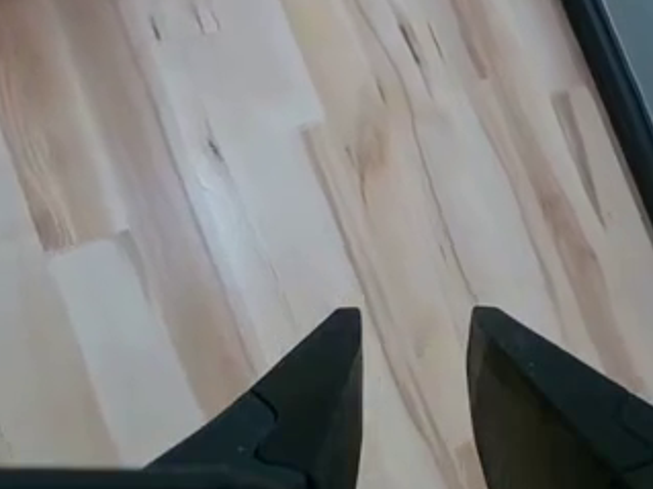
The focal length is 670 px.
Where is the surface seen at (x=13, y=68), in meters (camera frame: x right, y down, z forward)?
(-0.165, -0.093, 0.356)

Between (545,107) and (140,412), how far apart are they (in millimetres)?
344

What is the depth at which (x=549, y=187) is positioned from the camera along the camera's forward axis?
470 mm

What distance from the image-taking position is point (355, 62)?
1.415 feet

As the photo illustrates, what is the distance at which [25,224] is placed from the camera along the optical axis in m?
0.35

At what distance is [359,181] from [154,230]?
0.422ft

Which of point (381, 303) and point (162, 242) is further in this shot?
point (381, 303)

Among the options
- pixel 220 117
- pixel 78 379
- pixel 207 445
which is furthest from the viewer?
pixel 220 117

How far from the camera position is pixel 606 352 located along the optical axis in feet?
1.52

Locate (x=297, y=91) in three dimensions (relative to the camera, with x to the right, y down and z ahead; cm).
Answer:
(-1.7, -9.5, 41.3)

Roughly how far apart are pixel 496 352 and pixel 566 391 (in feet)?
0.05

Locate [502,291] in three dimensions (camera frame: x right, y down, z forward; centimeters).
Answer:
(11.8, 3.1, 44.1)

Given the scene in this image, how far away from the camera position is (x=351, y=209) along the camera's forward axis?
412 millimetres

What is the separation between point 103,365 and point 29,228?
0.08 metres

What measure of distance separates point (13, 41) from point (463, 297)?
302mm

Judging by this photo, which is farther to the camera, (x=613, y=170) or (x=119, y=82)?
(x=613, y=170)

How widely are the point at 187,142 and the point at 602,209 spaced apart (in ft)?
0.99

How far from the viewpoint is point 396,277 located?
0.41m

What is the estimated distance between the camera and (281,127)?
0.41m

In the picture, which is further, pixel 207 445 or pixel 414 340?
pixel 414 340

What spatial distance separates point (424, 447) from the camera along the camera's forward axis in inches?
15.85

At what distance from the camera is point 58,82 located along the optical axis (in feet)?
1.19

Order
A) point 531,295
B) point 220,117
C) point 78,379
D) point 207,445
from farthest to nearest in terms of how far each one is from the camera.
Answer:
1. point 531,295
2. point 220,117
3. point 78,379
4. point 207,445
